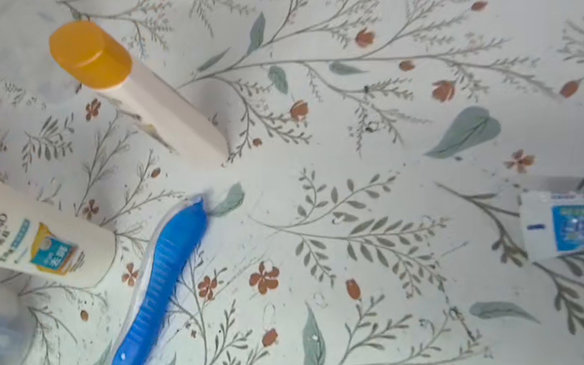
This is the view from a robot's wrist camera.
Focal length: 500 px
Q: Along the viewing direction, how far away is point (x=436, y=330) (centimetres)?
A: 24.1
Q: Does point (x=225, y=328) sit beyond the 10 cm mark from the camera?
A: yes
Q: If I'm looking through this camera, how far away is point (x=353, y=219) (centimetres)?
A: 27.1
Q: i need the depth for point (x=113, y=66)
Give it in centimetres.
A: 21.5
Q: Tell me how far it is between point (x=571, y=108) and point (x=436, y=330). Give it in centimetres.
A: 11.2
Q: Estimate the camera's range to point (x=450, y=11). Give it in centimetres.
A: 28.9
